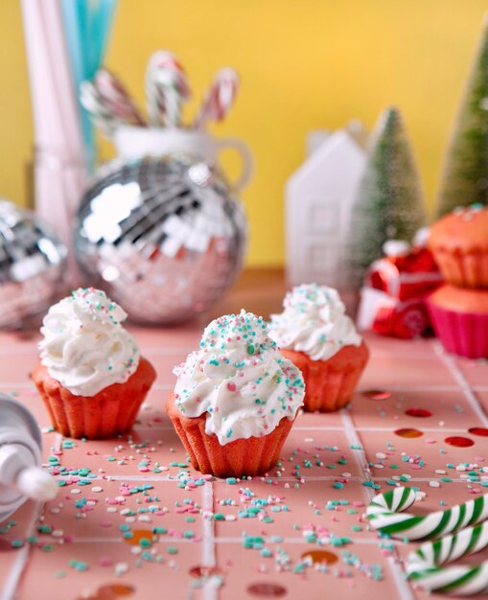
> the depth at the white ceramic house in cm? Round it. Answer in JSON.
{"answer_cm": 107}
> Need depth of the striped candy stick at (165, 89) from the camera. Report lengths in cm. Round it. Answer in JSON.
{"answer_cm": 99}
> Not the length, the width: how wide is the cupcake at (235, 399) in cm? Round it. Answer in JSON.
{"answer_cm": 7}
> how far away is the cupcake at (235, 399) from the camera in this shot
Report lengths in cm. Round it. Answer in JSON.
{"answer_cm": 74}
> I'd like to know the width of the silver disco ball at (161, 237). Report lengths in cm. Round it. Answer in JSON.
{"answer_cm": 12}
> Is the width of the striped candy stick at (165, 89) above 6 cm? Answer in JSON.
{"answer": false}
